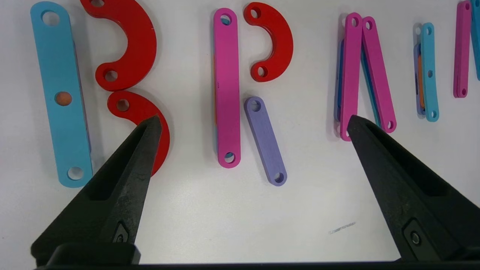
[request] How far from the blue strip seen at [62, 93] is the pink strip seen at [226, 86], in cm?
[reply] 12 cm
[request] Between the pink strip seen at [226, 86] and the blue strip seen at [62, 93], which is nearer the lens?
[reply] the blue strip
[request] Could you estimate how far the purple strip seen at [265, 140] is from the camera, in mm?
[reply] 220 mm
